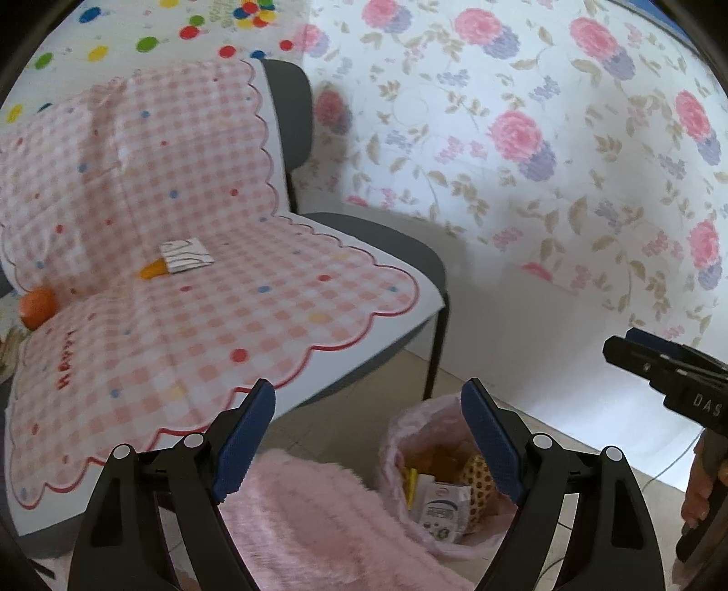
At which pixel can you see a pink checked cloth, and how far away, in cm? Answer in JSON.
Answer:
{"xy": [182, 318], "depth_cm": 24.2}

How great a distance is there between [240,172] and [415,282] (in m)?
0.37

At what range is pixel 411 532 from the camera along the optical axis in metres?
0.26

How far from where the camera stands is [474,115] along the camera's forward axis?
443 millimetres

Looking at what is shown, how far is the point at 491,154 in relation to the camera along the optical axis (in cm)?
46.9

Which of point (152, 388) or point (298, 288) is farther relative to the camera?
point (298, 288)

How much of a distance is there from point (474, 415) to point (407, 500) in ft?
1.23

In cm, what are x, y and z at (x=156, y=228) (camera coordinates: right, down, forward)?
(-35.4, -13.7, 36.2)

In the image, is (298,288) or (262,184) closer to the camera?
(298,288)

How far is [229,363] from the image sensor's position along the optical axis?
21.2 centimetres

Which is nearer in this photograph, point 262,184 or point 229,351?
point 229,351

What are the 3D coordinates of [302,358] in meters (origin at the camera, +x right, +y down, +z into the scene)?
(-0.054, 0.041, 0.233)

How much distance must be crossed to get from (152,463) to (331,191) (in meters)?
0.81

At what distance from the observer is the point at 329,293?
1.004 ft

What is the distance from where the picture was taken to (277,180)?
48.0 cm

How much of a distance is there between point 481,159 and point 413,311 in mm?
408

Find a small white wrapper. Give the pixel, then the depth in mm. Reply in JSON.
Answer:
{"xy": [187, 256], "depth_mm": 339}

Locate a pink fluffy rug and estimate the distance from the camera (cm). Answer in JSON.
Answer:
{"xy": [319, 523], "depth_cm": 13.9}

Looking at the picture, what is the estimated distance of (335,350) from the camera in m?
0.25

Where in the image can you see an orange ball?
(37, 307)

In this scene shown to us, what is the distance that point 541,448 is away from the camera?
0.06 m
